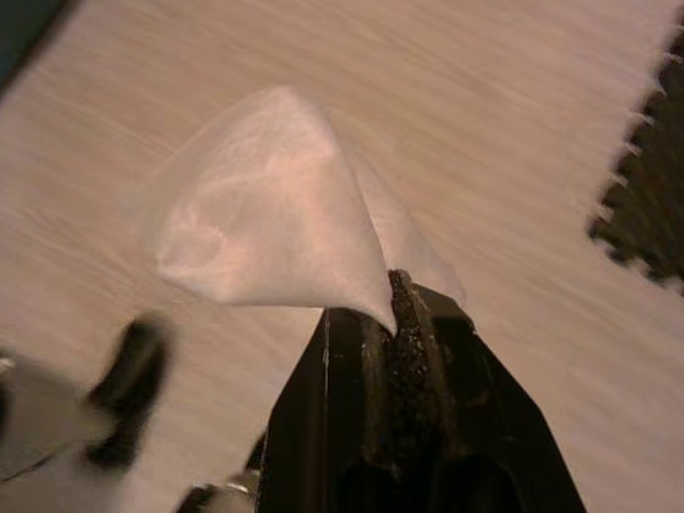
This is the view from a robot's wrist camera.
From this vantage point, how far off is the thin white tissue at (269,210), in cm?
Around 10.2 cm.

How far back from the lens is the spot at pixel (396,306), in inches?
Around 3.2 in.

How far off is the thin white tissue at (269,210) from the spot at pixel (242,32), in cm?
Around 82.9 cm.

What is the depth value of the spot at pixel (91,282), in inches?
Around 25.8 in.

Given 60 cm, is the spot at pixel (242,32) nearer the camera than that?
No.

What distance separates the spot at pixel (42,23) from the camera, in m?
Around 0.812 m.

